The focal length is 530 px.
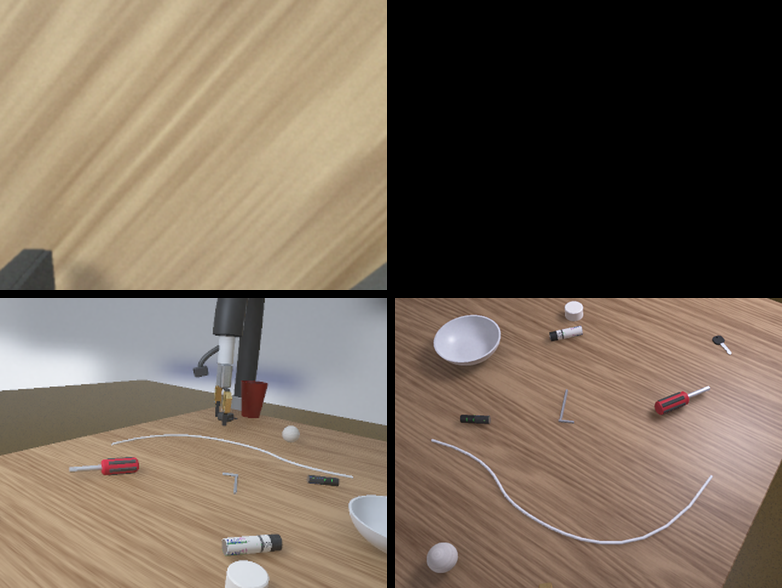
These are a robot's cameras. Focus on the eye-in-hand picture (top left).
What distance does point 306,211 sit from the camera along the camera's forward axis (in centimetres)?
12.9

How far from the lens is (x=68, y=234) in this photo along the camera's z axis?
0.14m

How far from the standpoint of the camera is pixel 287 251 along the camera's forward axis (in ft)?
0.43

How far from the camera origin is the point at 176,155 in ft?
0.42

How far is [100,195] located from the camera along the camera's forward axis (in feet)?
0.44

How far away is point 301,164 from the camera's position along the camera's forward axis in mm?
126

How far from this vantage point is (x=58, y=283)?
0.14 m

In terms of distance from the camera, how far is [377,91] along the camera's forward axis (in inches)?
4.70

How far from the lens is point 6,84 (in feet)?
0.42
